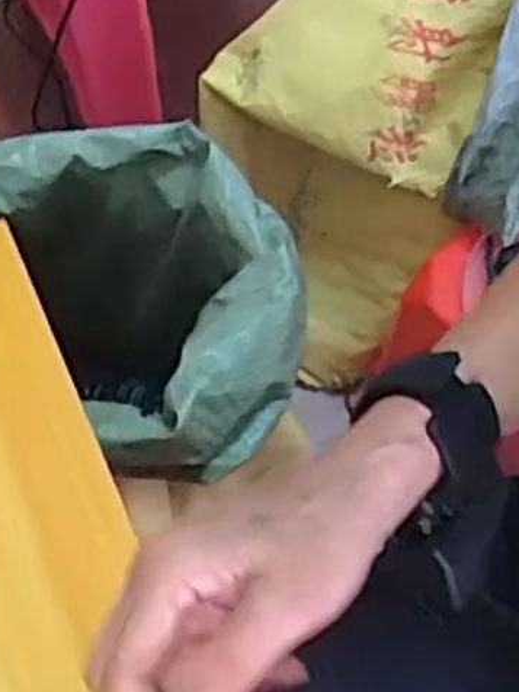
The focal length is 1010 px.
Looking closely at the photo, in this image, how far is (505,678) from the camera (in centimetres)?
49.3

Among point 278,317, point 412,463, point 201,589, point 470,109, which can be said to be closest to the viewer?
point 201,589

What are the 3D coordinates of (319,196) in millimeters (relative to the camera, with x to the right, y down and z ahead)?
(55, -139, 945)

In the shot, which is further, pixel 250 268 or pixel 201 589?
pixel 250 268

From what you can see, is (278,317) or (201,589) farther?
(278,317)

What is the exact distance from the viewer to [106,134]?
0.789 metres

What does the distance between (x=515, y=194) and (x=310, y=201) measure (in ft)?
0.726

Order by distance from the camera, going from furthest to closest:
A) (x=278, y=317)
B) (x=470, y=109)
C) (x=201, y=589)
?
(x=470, y=109), (x=278, y=317), (x=201, y=589)

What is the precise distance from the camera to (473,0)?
809 millimetres

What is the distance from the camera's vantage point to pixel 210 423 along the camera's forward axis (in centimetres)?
67.7

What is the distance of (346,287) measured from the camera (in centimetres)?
97.7

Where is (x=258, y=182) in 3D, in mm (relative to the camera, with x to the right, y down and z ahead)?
(-1, -153, 952)

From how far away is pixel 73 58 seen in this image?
104.5 centimetres

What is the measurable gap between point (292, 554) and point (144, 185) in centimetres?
54.7

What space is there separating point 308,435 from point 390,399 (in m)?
0.654

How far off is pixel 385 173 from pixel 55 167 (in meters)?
0.276

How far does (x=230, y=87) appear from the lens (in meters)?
0.867

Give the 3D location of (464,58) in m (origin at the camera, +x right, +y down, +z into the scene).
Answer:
(0.165, -0.232, 0.824)

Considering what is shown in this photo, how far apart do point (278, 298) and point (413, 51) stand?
24.9 centimetres

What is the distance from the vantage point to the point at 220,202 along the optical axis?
30.93 inches

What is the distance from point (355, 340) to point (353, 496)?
649mm

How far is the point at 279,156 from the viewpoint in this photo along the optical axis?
0.928 metres
